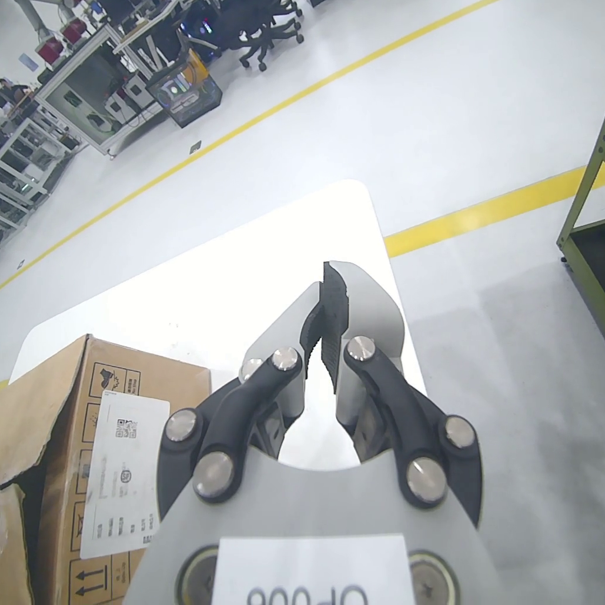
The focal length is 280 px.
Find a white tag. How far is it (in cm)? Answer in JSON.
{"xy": [121, 520], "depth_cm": 22.1}
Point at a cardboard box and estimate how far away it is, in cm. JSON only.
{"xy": [30, 437], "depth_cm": 22.1}
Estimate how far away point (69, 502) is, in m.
0.194
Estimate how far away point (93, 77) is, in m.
2.749
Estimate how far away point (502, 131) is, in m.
1.095
